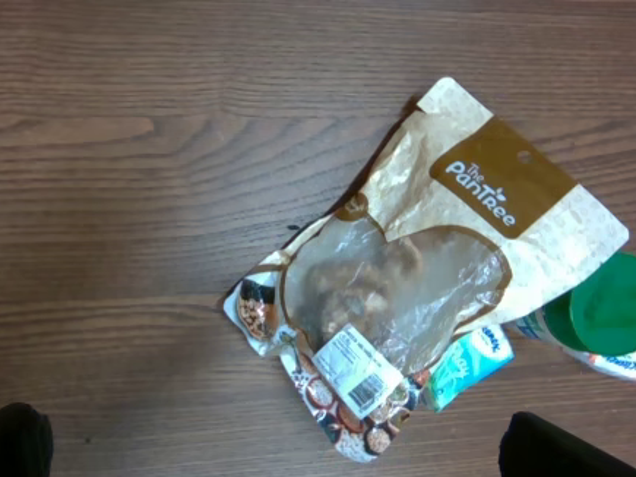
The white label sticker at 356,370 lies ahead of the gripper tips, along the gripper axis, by 16.4 centimeters.
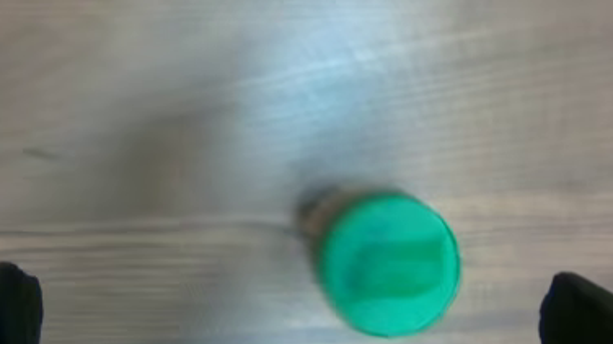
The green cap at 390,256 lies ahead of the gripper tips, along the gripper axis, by 12.0 centimeters.
